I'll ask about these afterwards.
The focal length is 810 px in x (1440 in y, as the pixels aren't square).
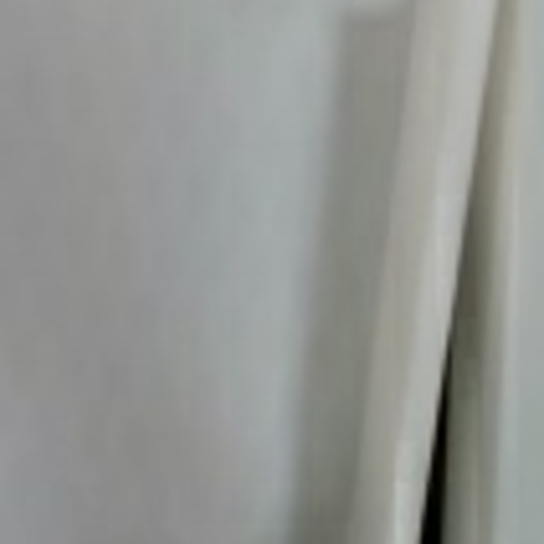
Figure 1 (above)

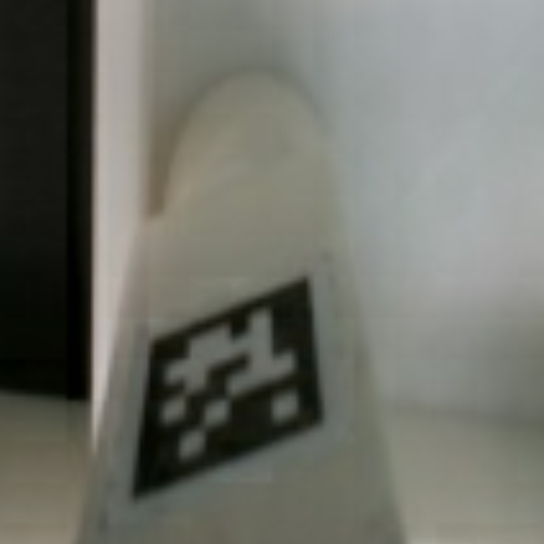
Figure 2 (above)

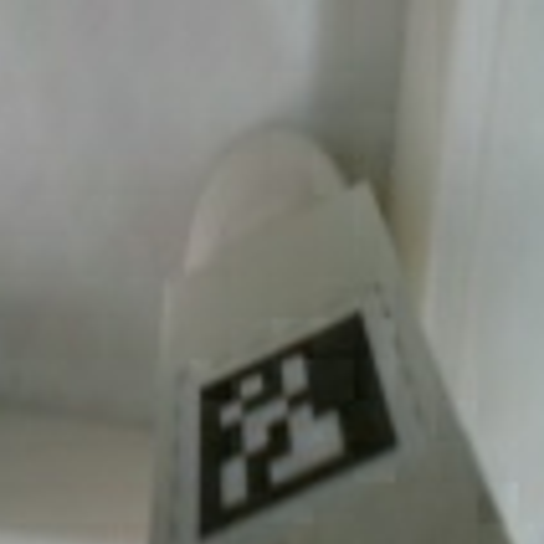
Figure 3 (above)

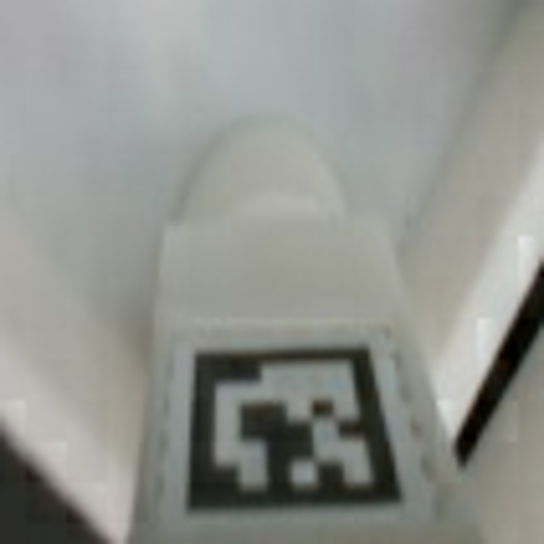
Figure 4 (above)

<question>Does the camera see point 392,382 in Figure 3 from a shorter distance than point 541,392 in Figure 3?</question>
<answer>yes</answer>
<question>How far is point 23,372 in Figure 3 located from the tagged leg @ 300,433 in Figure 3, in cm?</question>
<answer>8.0 centimetres</answer>
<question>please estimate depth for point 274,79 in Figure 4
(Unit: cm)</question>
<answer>14.0 centimetres</answer>
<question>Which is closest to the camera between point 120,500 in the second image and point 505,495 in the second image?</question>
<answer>point 120,500 in the second image</answer>
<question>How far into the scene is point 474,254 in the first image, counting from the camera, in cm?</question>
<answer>16.6 centimetres</answer>
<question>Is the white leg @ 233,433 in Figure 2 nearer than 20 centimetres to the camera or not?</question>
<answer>yes</answer>
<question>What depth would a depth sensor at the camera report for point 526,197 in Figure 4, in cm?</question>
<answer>12.1 centimetres</answer>
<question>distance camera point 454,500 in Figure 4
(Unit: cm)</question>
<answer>7.3 centimetres</answer>
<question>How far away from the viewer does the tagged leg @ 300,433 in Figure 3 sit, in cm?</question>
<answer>8.7 centimetres</answer>
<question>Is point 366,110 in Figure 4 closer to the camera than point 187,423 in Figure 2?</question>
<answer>no</answer>
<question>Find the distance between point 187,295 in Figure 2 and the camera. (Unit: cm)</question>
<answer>10.3 centimetres</answer>
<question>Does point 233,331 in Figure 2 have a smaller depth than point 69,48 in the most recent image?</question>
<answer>yes</answer>
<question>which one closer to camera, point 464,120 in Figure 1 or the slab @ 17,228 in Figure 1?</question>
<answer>point 464,120 in Figure 1</answer>
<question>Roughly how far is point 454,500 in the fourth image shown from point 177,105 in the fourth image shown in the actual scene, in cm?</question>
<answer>7.9 centimetres</answer>
